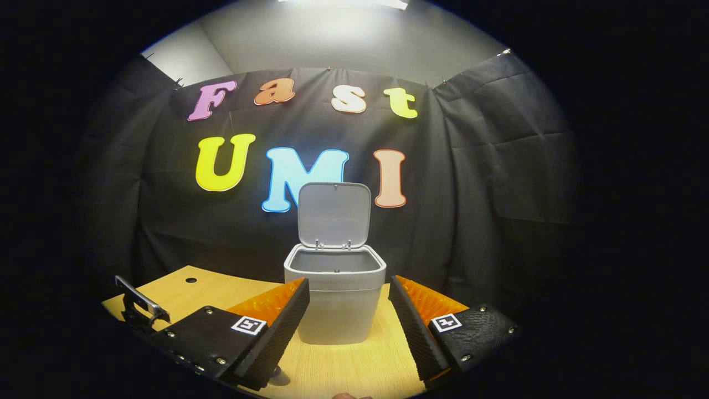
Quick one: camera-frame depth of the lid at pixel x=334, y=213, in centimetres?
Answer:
Looks like 48.4 centimetres.
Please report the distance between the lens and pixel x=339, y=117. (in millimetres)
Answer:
I'd say 754 millimetres.
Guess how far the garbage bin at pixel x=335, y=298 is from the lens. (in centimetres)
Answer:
I'd say 27.0 centimetres.
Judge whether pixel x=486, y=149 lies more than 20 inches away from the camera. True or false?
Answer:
true
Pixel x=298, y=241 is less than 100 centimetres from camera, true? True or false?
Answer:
true
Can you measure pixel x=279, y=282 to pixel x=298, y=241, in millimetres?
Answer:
approx 237 millimetres
